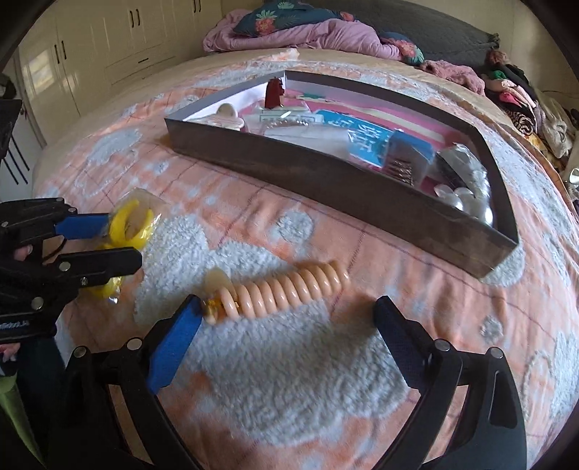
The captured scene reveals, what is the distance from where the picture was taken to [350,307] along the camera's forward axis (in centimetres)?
10.8

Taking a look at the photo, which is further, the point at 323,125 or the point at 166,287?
the point at 323,125

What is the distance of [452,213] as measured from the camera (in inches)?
3.71

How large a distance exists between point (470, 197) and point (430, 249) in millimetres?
45

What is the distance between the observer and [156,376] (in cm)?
5.7

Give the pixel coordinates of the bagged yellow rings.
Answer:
(132, 225)

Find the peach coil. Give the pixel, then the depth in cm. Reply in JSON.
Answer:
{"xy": [285, 290], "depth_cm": 10.6}

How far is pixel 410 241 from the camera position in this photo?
0.412 ft

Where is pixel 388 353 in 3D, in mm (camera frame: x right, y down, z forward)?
(51, 58, 92)

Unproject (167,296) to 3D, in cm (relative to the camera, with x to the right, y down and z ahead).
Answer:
(-7.0, 3.4, 11.3)

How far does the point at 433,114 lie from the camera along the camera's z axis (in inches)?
8.58

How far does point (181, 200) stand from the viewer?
0.502ft

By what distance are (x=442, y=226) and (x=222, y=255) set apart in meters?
0.129

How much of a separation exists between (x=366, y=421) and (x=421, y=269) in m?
0.091

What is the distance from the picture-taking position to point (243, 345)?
0.099m

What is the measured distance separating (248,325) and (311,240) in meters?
0.060

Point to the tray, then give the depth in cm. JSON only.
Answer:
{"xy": [326, 188], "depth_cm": 13.5}

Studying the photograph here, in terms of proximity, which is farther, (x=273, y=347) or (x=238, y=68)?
(x=238, y=68)

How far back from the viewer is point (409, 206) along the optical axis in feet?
0.357

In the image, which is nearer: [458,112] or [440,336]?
[440,336]
